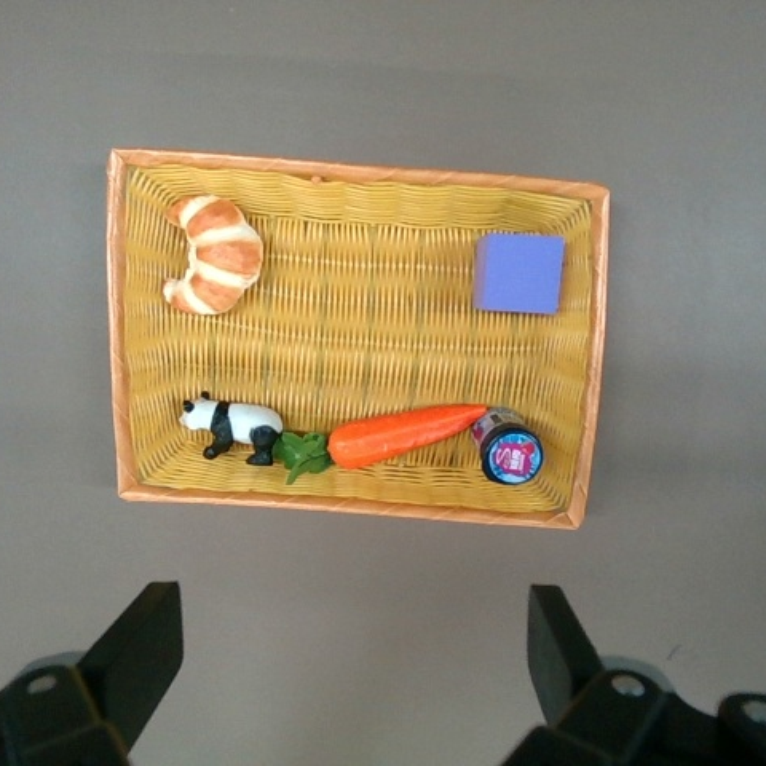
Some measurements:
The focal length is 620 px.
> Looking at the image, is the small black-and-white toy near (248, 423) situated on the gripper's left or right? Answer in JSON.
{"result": "left"}
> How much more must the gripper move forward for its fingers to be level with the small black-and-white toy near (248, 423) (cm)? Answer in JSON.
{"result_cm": 37.9}
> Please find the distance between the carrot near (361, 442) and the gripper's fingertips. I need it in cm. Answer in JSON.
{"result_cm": 38.0}
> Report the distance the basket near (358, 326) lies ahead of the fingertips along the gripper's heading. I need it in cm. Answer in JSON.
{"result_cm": 40.6}
